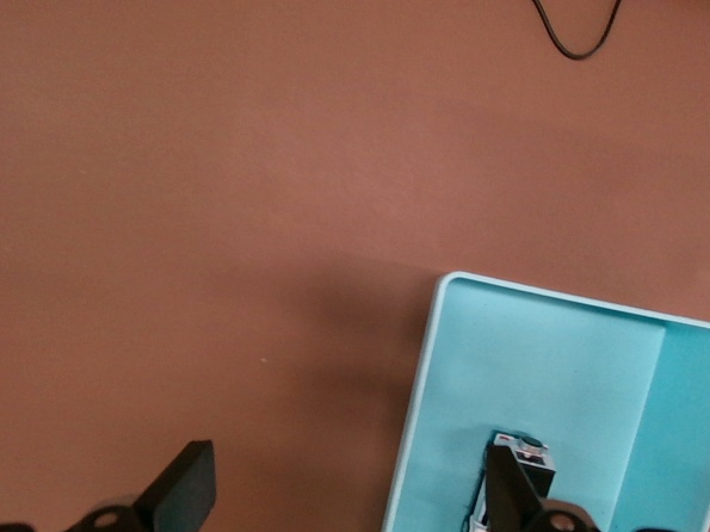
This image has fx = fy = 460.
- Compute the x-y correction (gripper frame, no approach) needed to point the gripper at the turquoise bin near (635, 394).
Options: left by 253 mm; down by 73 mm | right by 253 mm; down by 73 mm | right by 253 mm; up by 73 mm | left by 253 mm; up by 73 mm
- right by 253 mm; down by 73 mm
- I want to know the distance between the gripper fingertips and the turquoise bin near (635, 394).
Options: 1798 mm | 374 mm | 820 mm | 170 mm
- 374 mm
